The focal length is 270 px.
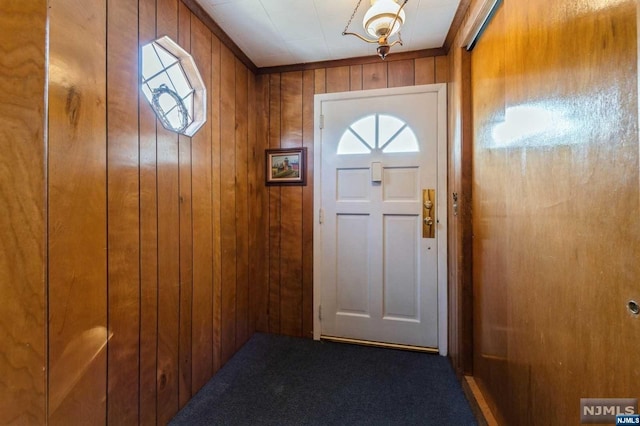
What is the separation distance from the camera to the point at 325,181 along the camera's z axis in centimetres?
218

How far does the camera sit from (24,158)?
0.67 metres

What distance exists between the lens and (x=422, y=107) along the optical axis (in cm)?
200

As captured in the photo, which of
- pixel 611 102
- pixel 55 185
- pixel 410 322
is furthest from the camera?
pixel 410 322

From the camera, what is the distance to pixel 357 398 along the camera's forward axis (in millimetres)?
1552

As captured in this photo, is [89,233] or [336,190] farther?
[336,190]

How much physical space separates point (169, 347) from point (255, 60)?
6.79 ft

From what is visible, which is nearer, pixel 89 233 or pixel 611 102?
pixel 611 102

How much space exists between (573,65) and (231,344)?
225 centimetres

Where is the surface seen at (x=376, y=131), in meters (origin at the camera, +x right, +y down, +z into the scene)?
(0.44, -0.64, 2.09)

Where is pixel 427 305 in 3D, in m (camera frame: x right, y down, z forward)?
(0.81, 0.70, 2.02)

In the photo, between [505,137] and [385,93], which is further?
[385,93]

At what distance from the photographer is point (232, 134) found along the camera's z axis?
6.28ft

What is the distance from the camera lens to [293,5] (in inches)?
59.2

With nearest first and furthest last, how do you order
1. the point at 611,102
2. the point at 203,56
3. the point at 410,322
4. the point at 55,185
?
1. the point at 611,102
2. the point at 55,185
3. the point at 203,56
4. the point at 410,322

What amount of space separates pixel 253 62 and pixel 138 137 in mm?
1356

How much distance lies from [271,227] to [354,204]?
2.43 ft

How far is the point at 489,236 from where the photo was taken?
1345mm

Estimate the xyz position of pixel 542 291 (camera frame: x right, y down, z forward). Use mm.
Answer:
(756, 267, 905)

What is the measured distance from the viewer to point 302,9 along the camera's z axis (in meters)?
1.53

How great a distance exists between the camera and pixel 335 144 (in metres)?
2.16

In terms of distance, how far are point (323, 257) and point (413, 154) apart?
1.07m

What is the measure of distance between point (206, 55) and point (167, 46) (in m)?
0.28
